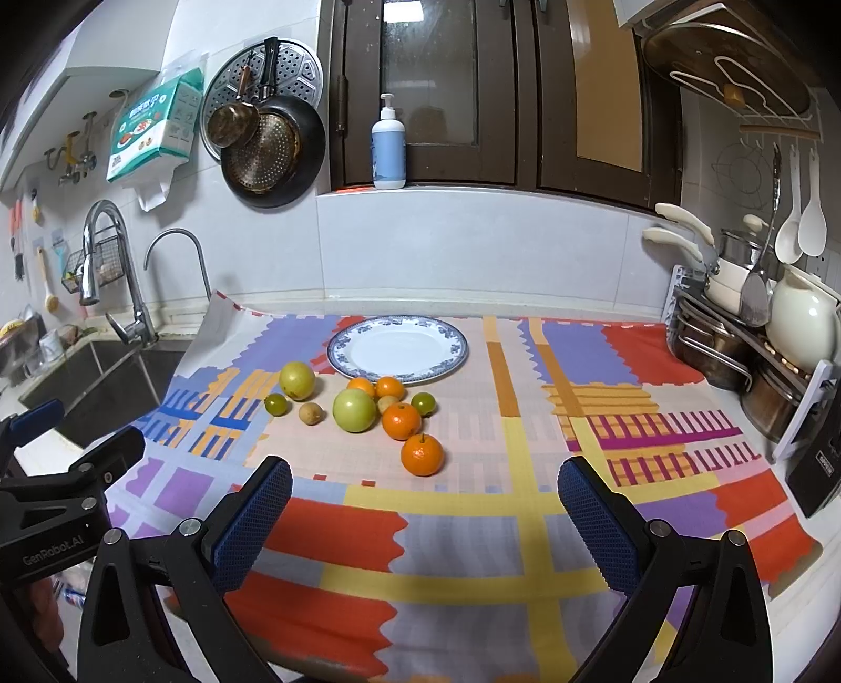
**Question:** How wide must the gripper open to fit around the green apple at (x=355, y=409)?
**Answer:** 2.0 in.

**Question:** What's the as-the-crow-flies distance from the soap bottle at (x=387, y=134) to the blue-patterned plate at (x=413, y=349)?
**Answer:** 14.9 in.

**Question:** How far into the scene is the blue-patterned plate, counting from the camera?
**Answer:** 20.2 in.

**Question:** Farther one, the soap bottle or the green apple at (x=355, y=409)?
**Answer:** The soap bottle.

